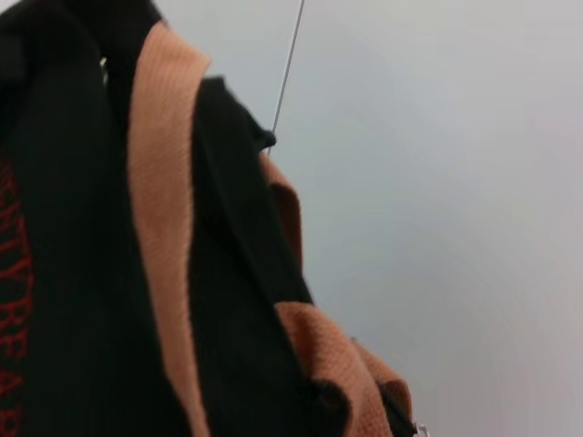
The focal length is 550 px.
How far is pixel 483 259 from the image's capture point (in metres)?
0.436

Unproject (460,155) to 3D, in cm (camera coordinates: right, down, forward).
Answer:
(13.5, -5.4, 45.9)

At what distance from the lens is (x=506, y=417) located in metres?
0.411

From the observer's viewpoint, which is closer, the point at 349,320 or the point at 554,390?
the point at 554,390

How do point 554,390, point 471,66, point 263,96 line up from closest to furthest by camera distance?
point 554,390
point 471,66
point 263,96

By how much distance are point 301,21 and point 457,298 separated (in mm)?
321

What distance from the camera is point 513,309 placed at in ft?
1.371

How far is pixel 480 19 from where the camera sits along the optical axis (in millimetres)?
468

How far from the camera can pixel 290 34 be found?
0.575 m

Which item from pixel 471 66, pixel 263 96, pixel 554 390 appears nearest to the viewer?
pixel 554 390

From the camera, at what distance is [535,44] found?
43.7 cm

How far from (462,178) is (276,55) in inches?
9.60

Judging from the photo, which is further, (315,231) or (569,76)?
(315,231)

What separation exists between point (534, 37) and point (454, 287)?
207mm

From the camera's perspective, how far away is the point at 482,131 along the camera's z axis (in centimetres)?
45.1

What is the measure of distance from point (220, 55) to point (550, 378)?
452 millimetres

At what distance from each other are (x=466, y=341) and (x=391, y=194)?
0.459ft

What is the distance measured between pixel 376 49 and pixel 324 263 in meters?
0.207

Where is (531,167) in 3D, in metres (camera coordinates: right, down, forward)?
(0.178, -0.040, 0.425)

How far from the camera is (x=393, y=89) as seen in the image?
506 mm

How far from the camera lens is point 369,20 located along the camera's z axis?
53.0 cm

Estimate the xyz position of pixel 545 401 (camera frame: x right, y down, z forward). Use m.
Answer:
(0.176, 0.130, 0.397)
